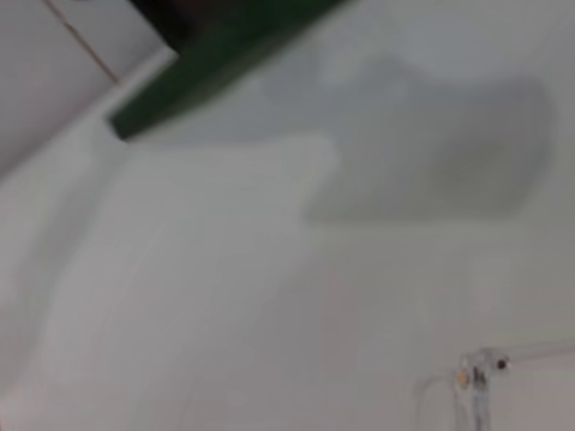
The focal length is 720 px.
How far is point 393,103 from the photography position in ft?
1.878

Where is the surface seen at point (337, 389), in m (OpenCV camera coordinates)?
(0.029, 0.102, 0.427)

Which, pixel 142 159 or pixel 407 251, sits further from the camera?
pixel 142 159

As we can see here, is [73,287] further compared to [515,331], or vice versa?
[73,287]

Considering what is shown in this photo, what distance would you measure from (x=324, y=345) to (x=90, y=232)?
284 mm

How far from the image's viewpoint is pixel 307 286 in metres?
0.488

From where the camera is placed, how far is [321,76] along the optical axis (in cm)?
63.7

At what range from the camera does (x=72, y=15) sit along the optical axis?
0.733 meters

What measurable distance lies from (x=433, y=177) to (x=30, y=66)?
45.3 centimetres

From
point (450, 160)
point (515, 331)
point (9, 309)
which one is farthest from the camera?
point (9, 309)

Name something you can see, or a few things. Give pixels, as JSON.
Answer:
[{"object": "glasses", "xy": [475, 390]}, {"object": "case", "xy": [245, 43]}]

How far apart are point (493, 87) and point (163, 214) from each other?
0.929 ft

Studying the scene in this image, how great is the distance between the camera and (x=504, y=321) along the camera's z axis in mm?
411

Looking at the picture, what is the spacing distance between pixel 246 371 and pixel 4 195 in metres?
0.399

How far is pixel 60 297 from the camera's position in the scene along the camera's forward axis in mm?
601

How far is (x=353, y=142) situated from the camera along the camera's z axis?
56.3cm

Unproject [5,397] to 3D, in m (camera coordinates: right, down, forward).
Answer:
(-0.210, 0.136, 0.550)

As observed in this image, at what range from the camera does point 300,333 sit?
0.465 metres
